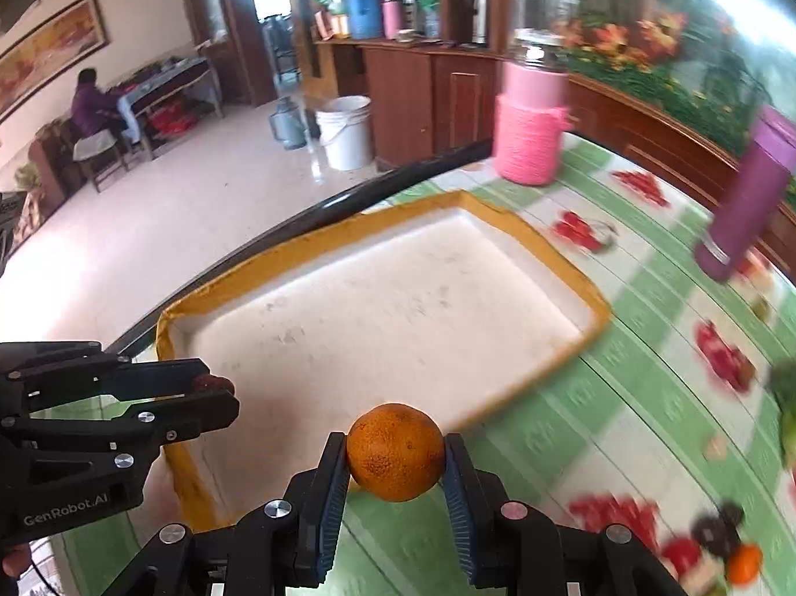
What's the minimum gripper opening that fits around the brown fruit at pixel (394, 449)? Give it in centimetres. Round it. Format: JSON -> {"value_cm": 3}
